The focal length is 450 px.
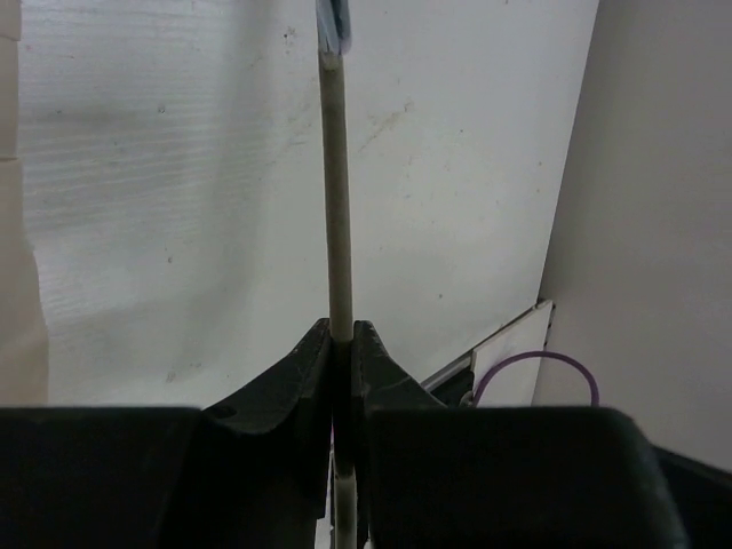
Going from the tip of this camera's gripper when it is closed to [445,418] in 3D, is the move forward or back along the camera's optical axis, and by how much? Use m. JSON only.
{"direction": "back", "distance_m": 0.116}

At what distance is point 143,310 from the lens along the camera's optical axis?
198mm

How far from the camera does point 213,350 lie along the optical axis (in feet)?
0.761

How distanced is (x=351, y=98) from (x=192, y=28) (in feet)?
0.302

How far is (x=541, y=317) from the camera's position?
571 mm

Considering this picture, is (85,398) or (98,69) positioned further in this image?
(85,398)

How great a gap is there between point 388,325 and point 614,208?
344mm

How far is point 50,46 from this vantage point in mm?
147

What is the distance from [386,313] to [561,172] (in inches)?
11.41

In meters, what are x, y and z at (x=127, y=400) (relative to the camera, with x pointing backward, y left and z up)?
(-0.206, 0.112, -0.056)

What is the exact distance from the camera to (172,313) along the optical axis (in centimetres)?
20.9

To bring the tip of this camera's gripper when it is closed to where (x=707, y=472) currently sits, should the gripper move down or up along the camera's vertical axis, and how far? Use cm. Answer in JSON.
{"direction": "down", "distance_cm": 5.6}

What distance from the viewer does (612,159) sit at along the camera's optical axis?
50.4 cm

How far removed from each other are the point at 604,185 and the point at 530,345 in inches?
8.42

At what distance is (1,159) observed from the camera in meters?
0.147

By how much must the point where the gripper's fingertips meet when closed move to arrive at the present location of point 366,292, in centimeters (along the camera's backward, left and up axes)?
(-16.0, -0.4, 0.8)

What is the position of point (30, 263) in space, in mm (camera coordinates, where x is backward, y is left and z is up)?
(-162, 124, 6)

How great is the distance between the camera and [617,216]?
0.518 m

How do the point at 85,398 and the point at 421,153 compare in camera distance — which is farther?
the point at 421,153

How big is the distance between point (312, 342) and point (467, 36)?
0.270 metres

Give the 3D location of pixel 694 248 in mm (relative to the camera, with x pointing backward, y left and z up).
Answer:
(-472, -348, 34)

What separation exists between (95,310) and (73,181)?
53 mm

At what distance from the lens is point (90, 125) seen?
162mm

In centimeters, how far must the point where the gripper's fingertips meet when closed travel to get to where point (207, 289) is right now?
10.1

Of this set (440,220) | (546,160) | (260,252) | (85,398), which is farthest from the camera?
(546,160)

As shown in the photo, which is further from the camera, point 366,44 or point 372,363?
point 366,44

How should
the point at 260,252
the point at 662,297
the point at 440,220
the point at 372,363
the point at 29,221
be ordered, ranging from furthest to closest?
the point at 662,297 → the point at 440,220 → the point at 260,252 → the point at 29,221 → the point at 372,363
